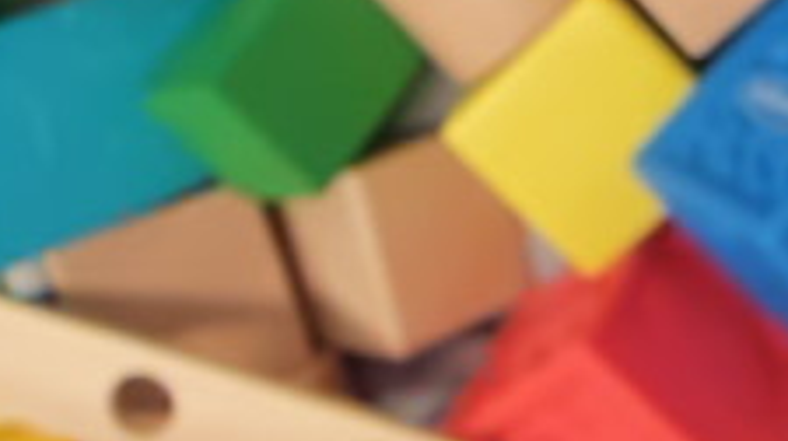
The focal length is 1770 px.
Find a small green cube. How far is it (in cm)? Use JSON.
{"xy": [292, 78], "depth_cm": 35.1}
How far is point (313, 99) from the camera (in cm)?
35.4
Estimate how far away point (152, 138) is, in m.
0.367
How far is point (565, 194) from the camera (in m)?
0.360
